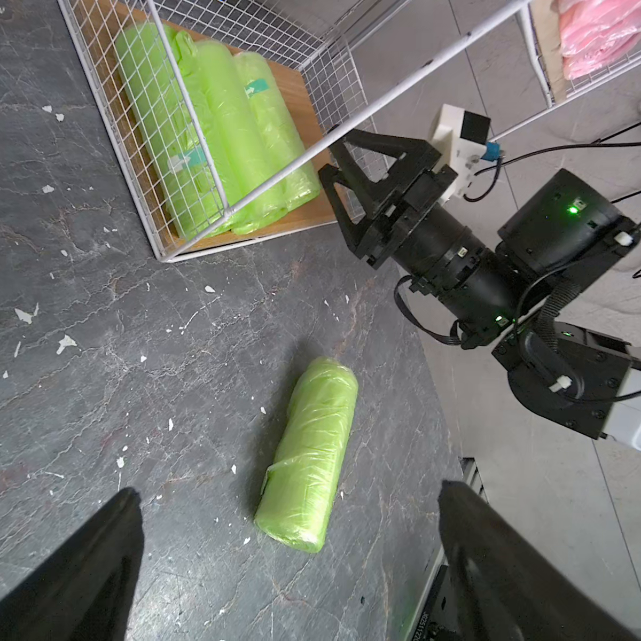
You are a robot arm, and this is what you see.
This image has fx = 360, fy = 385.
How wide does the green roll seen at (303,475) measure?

5.1 centimeters, roughly.

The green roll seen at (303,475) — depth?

Estimated at 26.4 centimeters.

